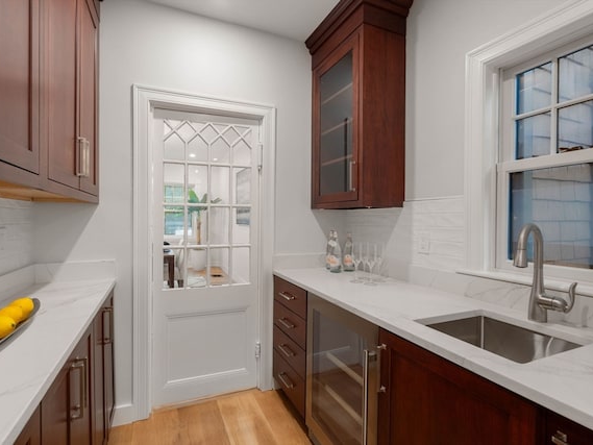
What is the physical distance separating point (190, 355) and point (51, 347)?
140cm

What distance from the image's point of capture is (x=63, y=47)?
1.20m

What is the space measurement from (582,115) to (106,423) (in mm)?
2620

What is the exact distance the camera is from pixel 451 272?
173cm

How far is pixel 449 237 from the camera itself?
1.75m

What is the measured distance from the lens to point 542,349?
1217 millimetres

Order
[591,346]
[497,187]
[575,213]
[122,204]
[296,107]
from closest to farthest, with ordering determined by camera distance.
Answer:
[591,346] → [575,213] → [497,187] → [122,204] → [296,107]

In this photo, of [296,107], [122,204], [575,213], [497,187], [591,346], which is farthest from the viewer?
[296,107]

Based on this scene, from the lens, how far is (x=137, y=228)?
1995mm

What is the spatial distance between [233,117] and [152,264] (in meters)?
1.16

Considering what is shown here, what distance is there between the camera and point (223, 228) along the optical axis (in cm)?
230

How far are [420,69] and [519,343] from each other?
1.54 metres

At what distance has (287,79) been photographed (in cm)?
243

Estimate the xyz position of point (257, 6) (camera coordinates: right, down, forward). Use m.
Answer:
(-0.25, -1.39, 2.08)

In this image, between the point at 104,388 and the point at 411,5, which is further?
the point at 411,5

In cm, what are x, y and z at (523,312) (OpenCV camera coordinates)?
(95, 38, 139)

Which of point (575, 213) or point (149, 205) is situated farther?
point (149, 205)

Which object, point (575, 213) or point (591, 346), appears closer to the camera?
point (591, 346)

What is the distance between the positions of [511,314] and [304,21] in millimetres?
2131

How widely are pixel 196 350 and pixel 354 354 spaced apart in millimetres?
1272

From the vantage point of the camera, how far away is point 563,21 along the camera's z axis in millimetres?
1273

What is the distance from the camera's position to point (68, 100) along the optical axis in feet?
4.15

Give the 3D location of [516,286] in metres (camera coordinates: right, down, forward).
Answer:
(0.96, 0.28, 1.44)
